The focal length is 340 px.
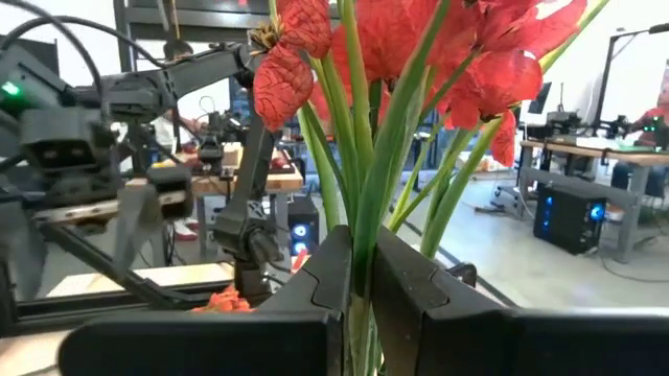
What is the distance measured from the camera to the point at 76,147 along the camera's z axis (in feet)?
0.903

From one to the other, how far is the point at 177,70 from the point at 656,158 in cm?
313.4

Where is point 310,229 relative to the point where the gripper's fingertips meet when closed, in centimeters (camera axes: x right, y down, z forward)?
(-15.1, 27.1, 208.8)

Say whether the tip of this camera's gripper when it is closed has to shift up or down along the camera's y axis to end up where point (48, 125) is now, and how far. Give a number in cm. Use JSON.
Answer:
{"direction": "up", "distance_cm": 6.5}

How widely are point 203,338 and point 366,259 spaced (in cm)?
6.3

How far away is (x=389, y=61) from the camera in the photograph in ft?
0.302

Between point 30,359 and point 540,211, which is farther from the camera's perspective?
point 540,211

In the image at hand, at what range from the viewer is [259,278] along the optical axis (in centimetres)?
57.5

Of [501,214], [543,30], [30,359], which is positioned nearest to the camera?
[543,30]

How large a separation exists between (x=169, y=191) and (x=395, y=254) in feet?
0.972

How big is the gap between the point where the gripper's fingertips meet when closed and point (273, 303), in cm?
5.3

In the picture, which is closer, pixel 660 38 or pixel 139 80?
pixel 139 80

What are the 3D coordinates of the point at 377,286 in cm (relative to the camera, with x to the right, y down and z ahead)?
(1.2, 2.6, 8.7)

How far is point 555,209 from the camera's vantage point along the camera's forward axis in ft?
9.134

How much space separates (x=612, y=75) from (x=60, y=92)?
4362 millimetres

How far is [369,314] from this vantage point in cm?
9.6

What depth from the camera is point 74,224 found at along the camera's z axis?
0.303 metres

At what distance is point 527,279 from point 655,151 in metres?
1.410

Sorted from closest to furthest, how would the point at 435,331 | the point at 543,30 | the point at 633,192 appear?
the point at 435,331
the point at 543,30
the point at 633,192

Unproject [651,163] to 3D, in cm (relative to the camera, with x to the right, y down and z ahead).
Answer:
(224.4, -14.7, 235.4)

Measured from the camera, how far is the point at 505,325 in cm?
3.6

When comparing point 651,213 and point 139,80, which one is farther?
point 651,213

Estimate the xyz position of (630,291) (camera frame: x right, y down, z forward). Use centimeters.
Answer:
(189.9, 68.6, 213.1)

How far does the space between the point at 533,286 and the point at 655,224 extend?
1.416 metres

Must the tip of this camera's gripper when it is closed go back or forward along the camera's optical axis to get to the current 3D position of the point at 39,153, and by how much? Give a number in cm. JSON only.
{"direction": "forward", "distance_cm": 15.9}

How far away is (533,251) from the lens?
8.962 feet

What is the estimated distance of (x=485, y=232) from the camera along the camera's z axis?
313.4 centimetres
